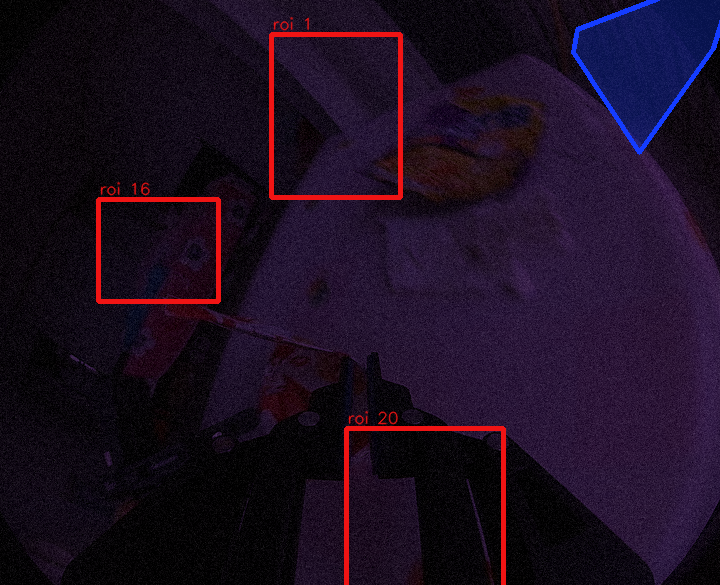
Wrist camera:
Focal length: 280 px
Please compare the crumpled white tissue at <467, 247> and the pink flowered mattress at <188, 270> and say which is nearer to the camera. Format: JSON {"estimate": "crumpled white tissue"}
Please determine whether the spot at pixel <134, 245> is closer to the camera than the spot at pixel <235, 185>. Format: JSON {"estimate": false}
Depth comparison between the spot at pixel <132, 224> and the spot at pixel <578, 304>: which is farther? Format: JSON {"estimate": "spot at pixel <132, 224>"}
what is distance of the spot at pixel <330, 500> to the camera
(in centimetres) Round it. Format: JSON {"estimate_cm": 17}
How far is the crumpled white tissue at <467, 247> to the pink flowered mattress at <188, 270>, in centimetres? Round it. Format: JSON {"estimate_cm": 208}
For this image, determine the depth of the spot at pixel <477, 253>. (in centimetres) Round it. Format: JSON {"estimate_cm": 19}
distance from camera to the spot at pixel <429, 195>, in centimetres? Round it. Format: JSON {"estimate_cm": 22}
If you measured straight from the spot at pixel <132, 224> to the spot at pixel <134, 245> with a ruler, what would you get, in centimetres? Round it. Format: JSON {"estimate_cm": 35}
